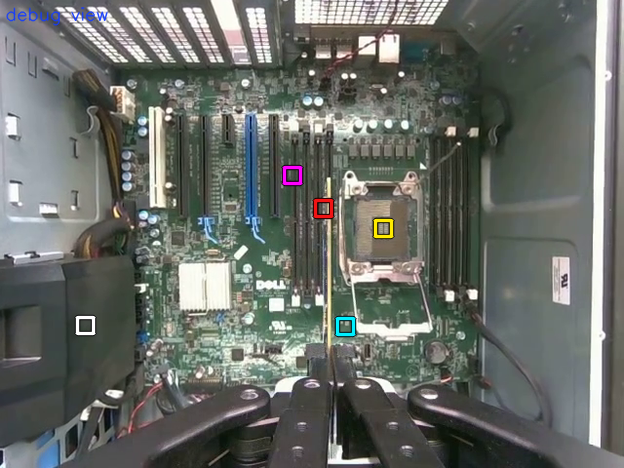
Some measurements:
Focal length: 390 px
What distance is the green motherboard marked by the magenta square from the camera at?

Approx. 344 millimeters.

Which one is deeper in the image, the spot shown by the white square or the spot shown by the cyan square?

The spot shown by the cyan square.

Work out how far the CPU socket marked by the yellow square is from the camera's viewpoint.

Approx. 347 millimeters.

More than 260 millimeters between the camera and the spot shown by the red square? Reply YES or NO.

YES.

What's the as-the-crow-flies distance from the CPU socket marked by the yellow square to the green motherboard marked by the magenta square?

Approx. 94 millimeters.

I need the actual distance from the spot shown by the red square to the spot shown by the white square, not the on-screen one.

Approx. 203 millimeters.

